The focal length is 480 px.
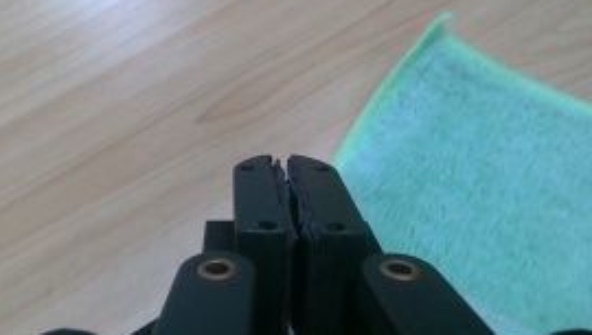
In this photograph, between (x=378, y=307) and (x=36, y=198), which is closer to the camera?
(x=378, y=307)

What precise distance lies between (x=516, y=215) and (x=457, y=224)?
22 millimetres

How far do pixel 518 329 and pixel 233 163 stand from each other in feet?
0.37

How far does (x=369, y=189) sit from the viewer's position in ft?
0.59

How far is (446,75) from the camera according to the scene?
0.21m

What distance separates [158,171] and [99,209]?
0.03 m

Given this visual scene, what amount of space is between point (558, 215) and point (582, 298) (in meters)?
0.03

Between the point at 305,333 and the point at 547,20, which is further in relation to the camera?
the point at 547,20

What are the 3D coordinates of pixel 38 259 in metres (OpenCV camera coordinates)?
(-0.092, 0.033, 0.159)

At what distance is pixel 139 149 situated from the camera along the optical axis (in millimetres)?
184

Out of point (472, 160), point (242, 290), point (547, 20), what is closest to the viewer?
point (242, 290)

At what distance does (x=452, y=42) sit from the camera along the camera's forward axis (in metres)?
0.22

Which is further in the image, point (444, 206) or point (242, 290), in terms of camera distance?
point (444, 206)

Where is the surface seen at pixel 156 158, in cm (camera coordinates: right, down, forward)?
(-5.5, -0.3, 18.2)

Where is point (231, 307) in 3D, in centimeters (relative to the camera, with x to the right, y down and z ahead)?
(-0.9, 2.0, 6.7)

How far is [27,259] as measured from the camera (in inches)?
6.24

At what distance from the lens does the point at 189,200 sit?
175mm

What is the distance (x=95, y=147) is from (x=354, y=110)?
0.10 m

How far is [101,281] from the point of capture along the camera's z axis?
157 millimetres

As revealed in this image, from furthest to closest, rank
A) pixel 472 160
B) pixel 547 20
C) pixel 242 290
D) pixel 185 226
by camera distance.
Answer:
1. pixel 547 20
2. pixel 472 160
3. pixel 185 226
4. pixel 242 290

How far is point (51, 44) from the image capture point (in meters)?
0.21

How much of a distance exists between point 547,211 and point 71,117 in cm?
18.8

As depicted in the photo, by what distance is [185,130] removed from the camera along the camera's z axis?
0.623 ft
